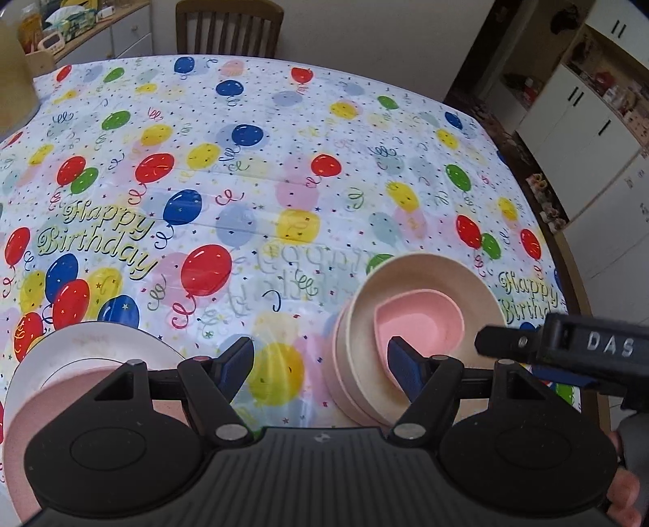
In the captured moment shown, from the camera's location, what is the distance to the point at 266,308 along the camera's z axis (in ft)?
0.793

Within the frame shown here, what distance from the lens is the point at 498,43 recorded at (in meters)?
1.884

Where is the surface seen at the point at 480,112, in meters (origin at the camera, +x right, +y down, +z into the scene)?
(1.425, -1.405, 2.167)

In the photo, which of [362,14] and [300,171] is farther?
[362,14]

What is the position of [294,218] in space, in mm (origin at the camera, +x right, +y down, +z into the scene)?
(-25, -50, 291)

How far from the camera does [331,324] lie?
9.71 inches

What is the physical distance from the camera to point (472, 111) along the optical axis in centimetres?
219.4

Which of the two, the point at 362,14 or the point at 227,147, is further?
the point at 362,14

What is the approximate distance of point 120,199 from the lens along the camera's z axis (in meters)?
0.258

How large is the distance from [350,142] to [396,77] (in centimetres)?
96.8

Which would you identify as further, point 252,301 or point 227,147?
point 227,147

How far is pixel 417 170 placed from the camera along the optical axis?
1.234 feet

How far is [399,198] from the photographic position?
336mm

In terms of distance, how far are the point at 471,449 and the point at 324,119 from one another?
1.378 feet

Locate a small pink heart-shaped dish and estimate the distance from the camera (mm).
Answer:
(422, 320), 206 mm

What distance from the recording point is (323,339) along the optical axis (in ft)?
0.784

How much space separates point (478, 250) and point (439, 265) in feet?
0.592

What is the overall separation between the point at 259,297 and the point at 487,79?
124.71 inches
